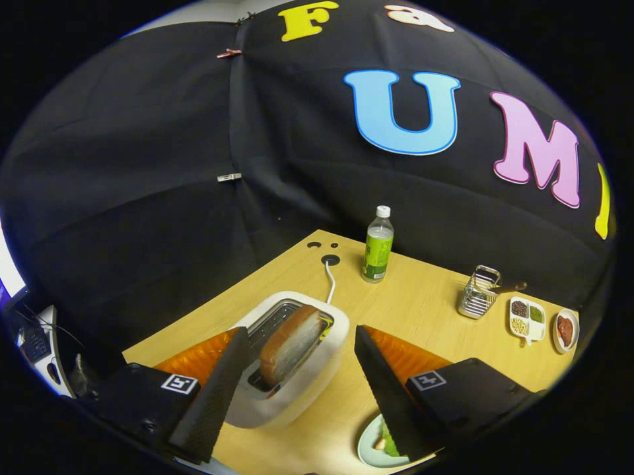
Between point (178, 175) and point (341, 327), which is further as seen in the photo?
point (178, 175)

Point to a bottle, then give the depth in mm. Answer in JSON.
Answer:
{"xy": [378, 245], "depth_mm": 483}

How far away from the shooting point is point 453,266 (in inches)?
23.34

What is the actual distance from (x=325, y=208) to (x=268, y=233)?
0.295 m

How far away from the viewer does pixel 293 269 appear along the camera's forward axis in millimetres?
589

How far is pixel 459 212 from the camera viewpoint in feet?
1.696

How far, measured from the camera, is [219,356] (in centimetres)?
9.3

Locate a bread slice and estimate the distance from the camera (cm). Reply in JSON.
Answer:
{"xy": [290, 343], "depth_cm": 16.3}

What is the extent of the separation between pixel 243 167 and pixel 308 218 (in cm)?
34.3

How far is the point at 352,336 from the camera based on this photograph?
0.373m

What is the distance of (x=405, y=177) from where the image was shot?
1.863ft

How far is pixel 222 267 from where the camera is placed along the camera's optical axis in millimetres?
809

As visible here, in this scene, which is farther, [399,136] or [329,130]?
[329,130]

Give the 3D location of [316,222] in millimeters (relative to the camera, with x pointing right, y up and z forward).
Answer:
(-1, 65, 827)

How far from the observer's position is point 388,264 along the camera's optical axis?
0.613 metres

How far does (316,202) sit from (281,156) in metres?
0.243

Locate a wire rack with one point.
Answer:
[477,292]

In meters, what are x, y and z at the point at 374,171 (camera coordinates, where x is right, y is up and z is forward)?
(0.174, 0.228, 0.613)

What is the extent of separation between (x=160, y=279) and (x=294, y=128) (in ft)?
2.526
